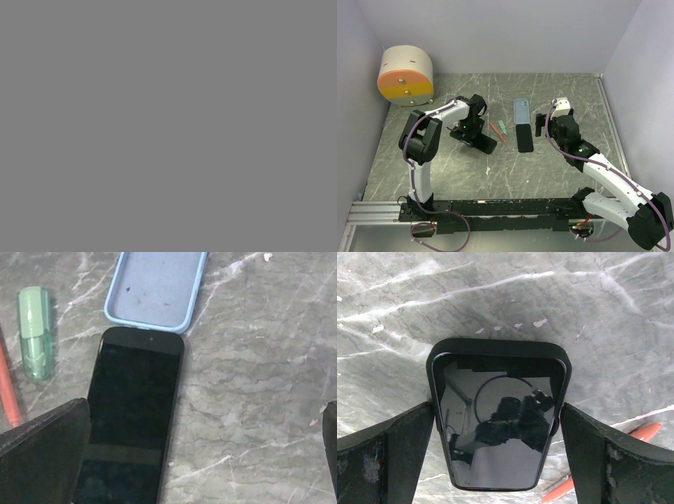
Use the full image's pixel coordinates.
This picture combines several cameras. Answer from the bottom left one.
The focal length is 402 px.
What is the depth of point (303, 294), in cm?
36.1
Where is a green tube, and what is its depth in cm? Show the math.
Pixel: (35, 331)
Edge pixels: (20, 335), (52, 333)
Apparent size = √((52 − 20)² + (335 − 333)²) = 32 px
Physical size ≈ 2.6 cm
Distance = focal length × physical size ÷ apparent size = 402 × 2.6 ÷ 32 = 32.7 cm
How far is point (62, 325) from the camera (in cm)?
35.2
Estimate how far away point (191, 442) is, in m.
0.32
